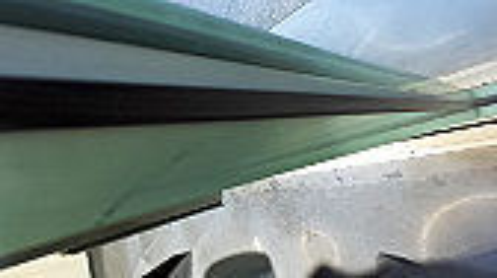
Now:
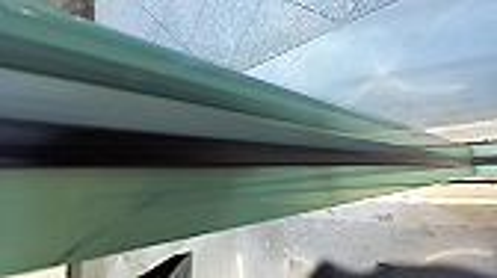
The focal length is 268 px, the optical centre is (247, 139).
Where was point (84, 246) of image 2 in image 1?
moved
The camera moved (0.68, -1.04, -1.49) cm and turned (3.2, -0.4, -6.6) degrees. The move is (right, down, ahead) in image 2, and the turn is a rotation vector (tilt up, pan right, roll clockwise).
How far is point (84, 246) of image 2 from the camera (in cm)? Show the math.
Same point in image 1: it moved, so can't triangulate
Estimated depth ≈ 10.2 cm
